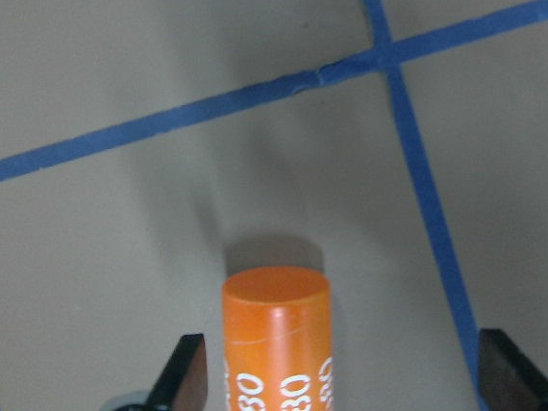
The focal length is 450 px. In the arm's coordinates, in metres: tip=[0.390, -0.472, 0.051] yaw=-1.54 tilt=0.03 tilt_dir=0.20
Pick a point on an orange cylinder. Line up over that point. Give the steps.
Orange cylinder: pixel (276, 305)
Where the gripper would land: (334, 317)
Error right in the image ~ -0.023 m
Error up in the image ~ 0.010 m
Image right, in the arm's axes = (cos(yaw), sin(yaw)) = (cos(-1.54), sin(-1.54)) = (0.031, -1.000)
Image up, in the arm's axes = (-sin(yaw), cos(yaw)) = (1.000, 0.031)
Move = error right * image right + error up * image up = -0.023 * (0.031, -1.000) + 0.010 * (1.000, 0.031) = (0.009, 0.023) m
New position = tip + move = (0.390, -0.472) + (0.009, 0.023) = (0.399, -0.449) m
Distance to move = sqrt(0.009**2 + 0.023**2) = 0.025 m
Lined up already (within 0.02 m)? 0.025 >= 0.02, so no
